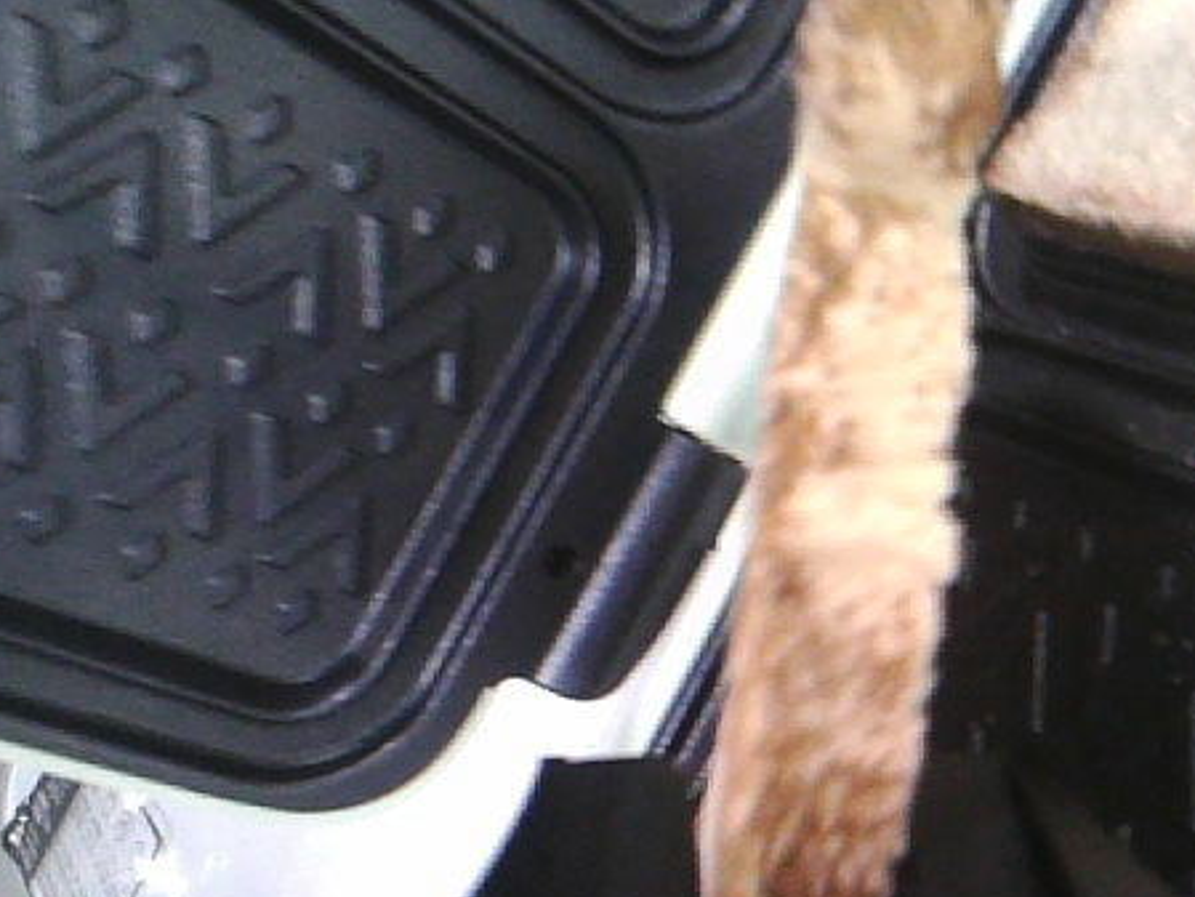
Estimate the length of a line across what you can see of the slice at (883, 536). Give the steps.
True size ≈ 1.6 cm
Opposite edges: (755, 520), (958, 546)
Size in pixels = √((958 − 755)² + (546 − 520)²) = 205 px
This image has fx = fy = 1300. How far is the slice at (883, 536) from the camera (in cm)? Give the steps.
Depth = focal length × true size ÷ size in pixels = 1300 × 1.6 ÷ 205 = 10.1 cm
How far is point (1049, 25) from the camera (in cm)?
20.1
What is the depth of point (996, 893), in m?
0.091
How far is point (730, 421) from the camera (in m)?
0.224
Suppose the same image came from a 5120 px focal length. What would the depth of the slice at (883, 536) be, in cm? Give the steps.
Depth = focal length × true size ÷ size in pixels = 5120 × 1.6 ÷ 205 = 40.0 cm
